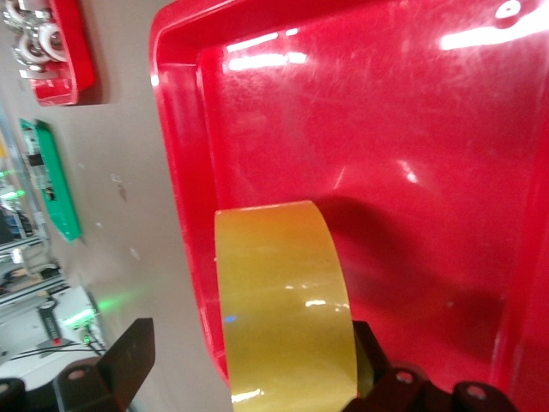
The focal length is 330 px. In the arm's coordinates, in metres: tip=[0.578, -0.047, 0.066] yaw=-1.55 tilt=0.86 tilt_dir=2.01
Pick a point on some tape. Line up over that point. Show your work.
Tape: at (279, 300)
Spot straight below the gripper: (339, 271)
Error right in the picture ≈ 0.026 m (measured parallel to the ground, though from here the point appears left of the landing spot)
Error up in the picture ≈ 0.037 m (measured parallel to the ground, though from here the point appears below the landing spot)
Picture right, in the arm's axes = (cos(yaw), sin(yaw)) = (cos(-1.55), sin(-1.55)) = (0.021, -1.000)
Picture up, in the arm's axes = (-sin(yaw), cos(yaw)) = (1.000, 0.021)
Move = error right * picture right + error up * picture up = 0.026 * (0.021, -1.000) + 0.037 * (1.000, 0.021) = (0.038, -0.025) m
Goal = tip + move = (0.578, -0.047) + (0.038, -0.025) = (0.616, -0.072) m
Distance to move = sqrt(0.038^2 + (-0.025)^2) = 0.045 m
Already lined up (within 0.02 m)? 0.045 >= 0.02, so no
